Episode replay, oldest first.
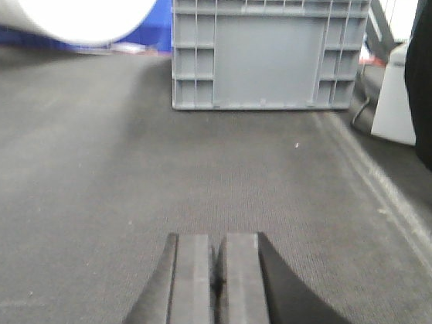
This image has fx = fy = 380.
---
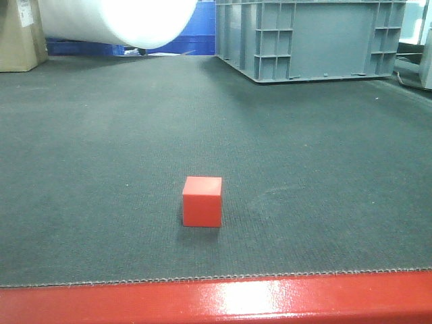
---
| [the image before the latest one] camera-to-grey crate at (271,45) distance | 0.769 m |
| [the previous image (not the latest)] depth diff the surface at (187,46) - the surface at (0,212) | 0.291 m |
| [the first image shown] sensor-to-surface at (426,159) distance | 0.480 m |
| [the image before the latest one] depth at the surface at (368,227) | 0.458 m |
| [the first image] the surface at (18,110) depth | 0.783 m |
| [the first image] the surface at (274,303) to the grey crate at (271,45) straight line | 0.745 m |
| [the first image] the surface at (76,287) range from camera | 0.358 m |
